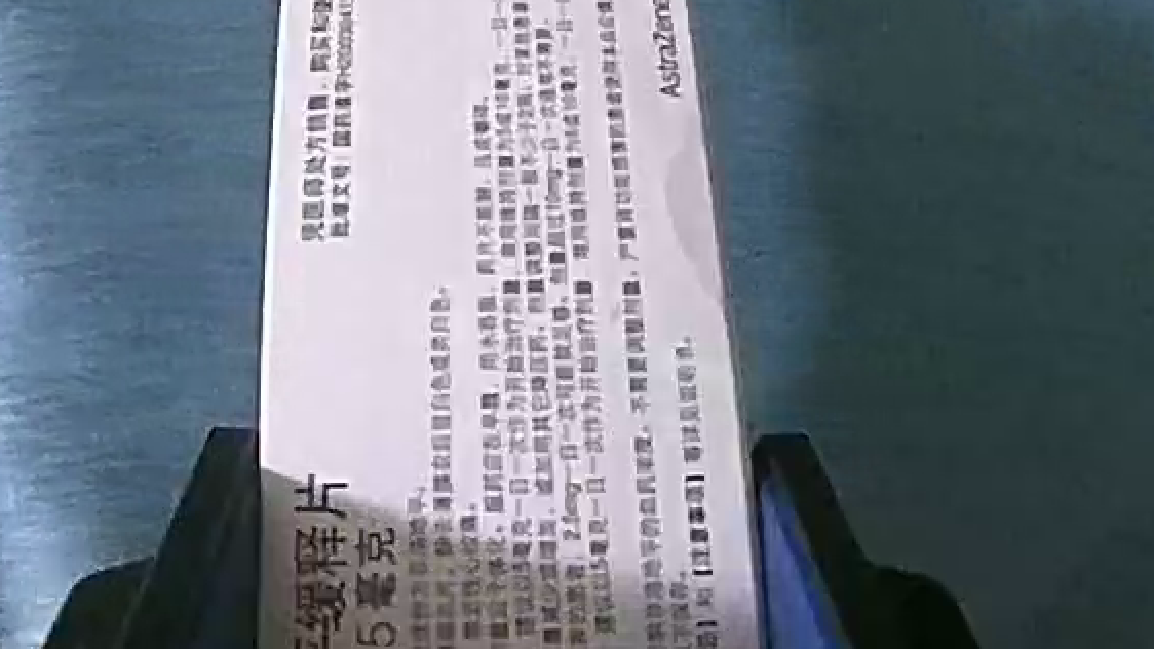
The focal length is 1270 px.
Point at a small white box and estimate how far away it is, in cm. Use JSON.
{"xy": [504, 452], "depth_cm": 11.2}
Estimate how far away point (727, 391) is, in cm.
11.5
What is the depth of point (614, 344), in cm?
11.7
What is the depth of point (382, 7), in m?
0.136
